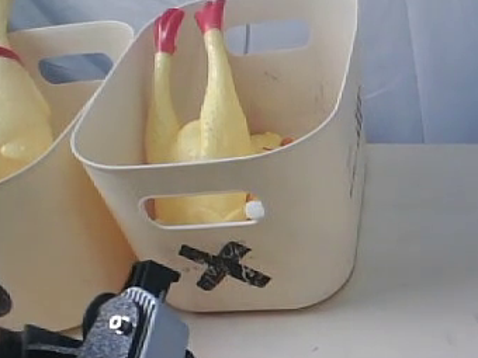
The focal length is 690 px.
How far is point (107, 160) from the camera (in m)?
0.478
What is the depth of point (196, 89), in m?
0.564
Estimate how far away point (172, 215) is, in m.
0.465
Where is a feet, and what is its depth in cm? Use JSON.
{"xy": [169, 23], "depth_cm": 55.1}
